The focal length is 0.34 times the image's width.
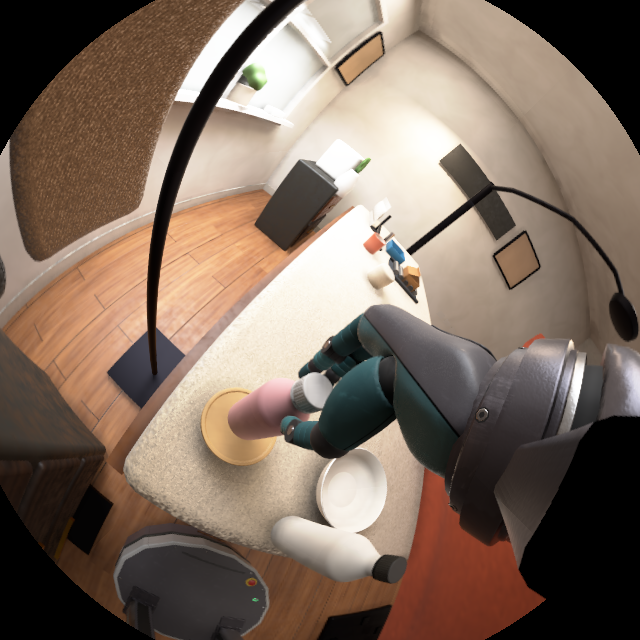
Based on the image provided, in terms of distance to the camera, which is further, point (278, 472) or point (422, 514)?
point (422, 514)

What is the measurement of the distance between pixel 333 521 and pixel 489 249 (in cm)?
292.0

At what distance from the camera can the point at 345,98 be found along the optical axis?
1.461 metres

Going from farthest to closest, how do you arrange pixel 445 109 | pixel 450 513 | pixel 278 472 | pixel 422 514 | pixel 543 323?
pixel 543 323
pixel 445 109
pixel 422 514
pixel 450 513
pixel 278 472

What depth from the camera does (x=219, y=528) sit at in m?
0.189

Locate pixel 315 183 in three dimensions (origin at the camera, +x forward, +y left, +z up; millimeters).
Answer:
(1486, 36, 1083)

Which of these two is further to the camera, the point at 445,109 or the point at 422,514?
the point at 445,109

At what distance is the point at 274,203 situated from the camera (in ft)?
5.512

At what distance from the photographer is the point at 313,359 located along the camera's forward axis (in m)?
0.166

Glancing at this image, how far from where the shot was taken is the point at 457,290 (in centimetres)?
244.0

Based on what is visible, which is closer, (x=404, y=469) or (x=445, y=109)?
(x=404, y=469)

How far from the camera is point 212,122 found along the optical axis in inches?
33.64

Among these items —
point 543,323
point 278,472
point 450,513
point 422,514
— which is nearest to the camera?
point 278,472

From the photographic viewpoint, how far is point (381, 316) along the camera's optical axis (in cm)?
10.8

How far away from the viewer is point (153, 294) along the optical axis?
38.5 centimetres

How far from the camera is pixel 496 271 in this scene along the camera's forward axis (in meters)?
2.081

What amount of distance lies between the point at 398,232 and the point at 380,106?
1.529 metres

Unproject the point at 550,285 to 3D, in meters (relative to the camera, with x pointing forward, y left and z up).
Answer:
(1.786, -3.264, 0.488)

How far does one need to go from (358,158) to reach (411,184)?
0.887m

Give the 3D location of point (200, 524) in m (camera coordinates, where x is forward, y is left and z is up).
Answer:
(0.179, 0.174, -0.298)

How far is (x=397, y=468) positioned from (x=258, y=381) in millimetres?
440

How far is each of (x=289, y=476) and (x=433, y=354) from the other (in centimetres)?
36.8

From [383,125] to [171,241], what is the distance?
231.7 centimetres
